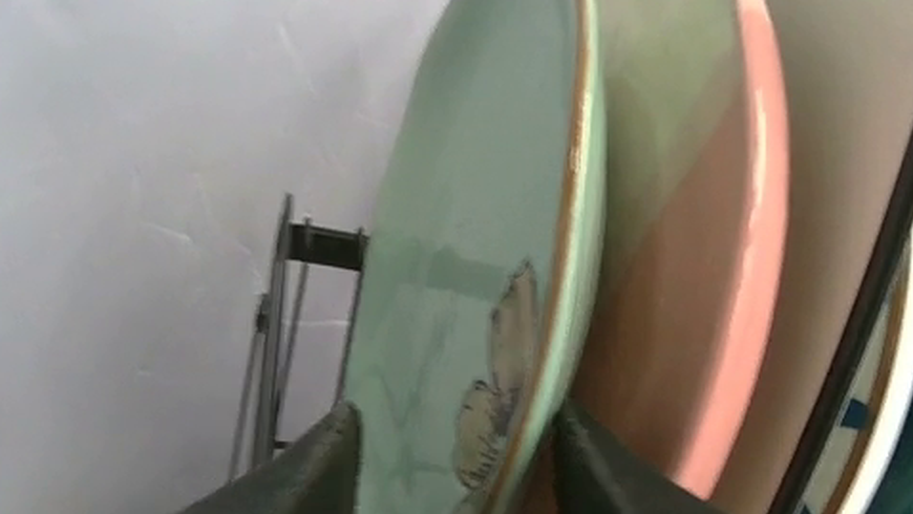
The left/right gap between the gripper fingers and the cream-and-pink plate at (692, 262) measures 0.04 m right.
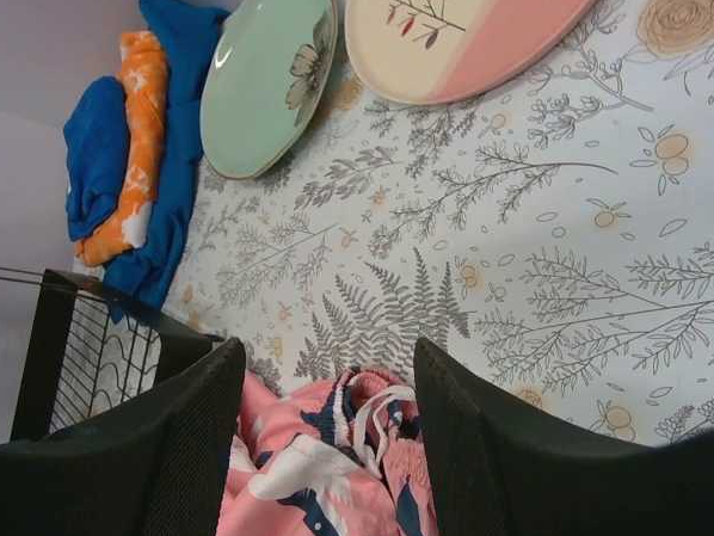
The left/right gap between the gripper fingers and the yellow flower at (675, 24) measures 0.17 m right.
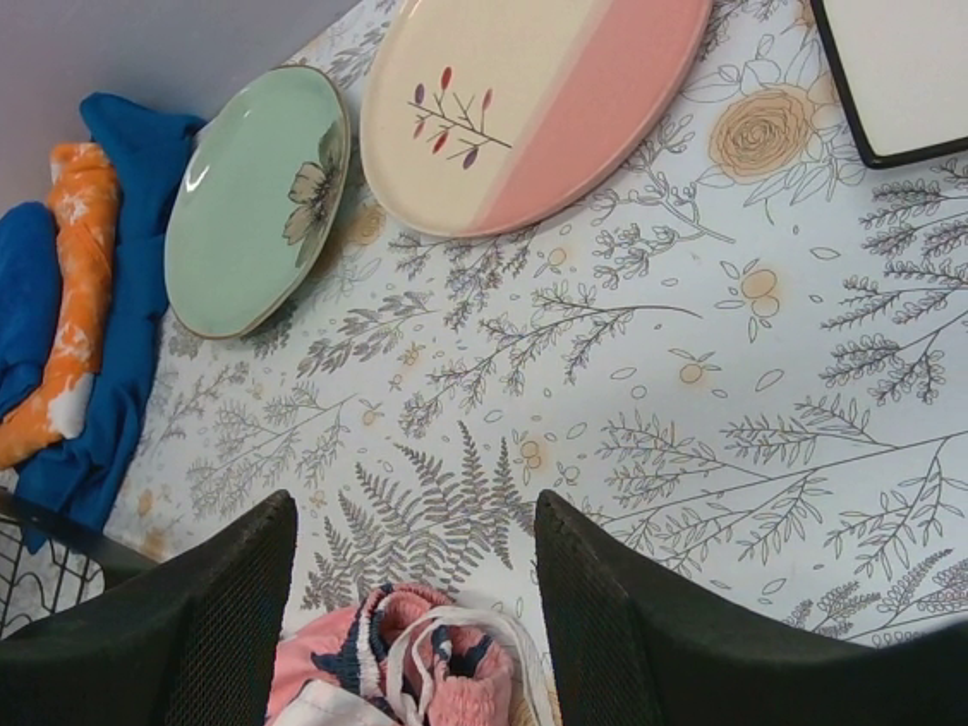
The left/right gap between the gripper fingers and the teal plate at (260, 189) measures 0.11 m left.
